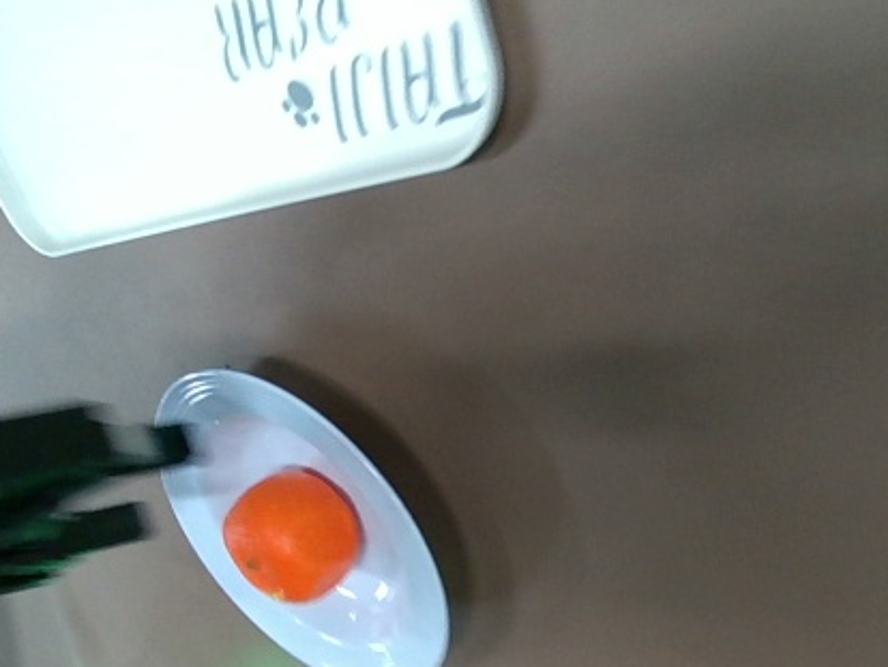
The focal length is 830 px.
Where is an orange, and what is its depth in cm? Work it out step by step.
Location: (294, 530)
Edge pixels: (249, 491), (339, 580)
Size in the image = √((339 − 249)² + (580 − 491)²) = 127 px
True size ≈ 6.9 cm
Distance from the camera = focal length × true size / size in the image = 830 × 6.9 / 127 = 45.1 cm
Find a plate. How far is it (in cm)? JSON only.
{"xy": [374, 635], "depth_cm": 51.1}
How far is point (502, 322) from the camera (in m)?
0.357
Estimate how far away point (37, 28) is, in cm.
42.6
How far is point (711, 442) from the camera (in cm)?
32.8
